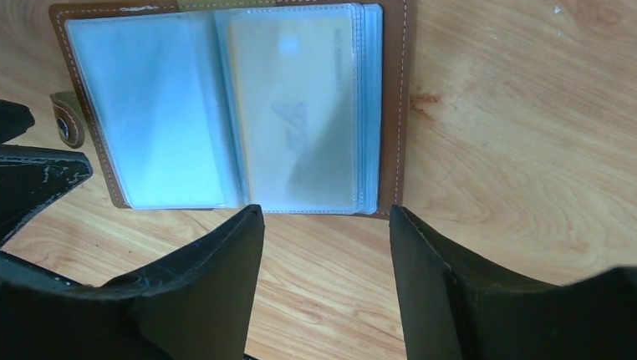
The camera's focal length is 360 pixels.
Depth-wise, which is further back, the surface at [512, 210] or the surface at [69, 221]? Return JSON.
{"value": "surface at [69, 221]"}

For the card holder @ [229, 102] and the surface at [558, 357], which is farther from the camera? Return JSON.
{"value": "card holder @ [229, 102]"}

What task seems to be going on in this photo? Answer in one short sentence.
A gripper seems to be handling or reaching for an open card holder on a wooden surface.

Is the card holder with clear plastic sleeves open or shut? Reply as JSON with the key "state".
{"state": "open"}

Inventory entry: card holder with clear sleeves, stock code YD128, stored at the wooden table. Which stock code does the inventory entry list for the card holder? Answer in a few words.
Stock code YD128

How far does the surface at [100, 146] lie from the point of view of this shot in centimetres? Return JSON.
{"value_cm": 17.9}

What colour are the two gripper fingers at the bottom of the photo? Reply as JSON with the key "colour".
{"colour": "black"}

